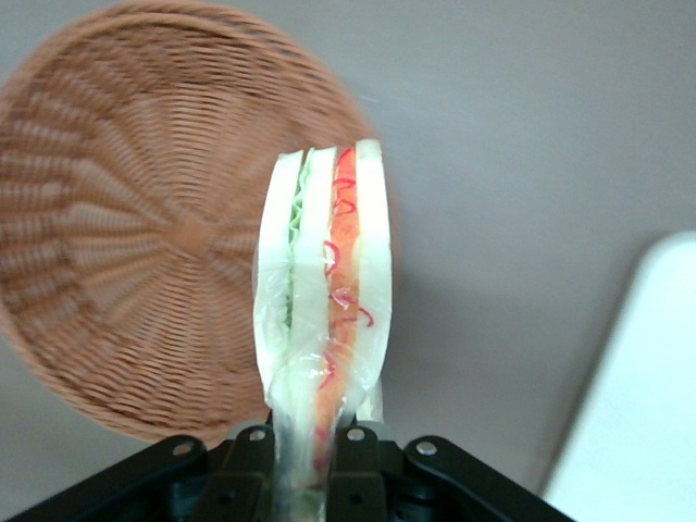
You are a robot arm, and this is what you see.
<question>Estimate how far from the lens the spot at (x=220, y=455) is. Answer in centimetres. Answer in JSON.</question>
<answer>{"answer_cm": 11.4}</answer>
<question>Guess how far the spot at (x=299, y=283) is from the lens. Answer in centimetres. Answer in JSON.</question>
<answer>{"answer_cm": 14.8}</answer>
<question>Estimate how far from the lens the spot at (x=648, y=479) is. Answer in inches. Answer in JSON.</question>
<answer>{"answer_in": 12.7}</answer>
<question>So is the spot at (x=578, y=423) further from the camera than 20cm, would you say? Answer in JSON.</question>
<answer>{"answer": true}</answer>
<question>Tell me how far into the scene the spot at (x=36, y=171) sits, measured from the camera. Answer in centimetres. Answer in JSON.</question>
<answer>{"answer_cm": 30.2}</answer>
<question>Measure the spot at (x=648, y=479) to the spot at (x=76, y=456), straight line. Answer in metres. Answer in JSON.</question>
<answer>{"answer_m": 0.473}</answer>
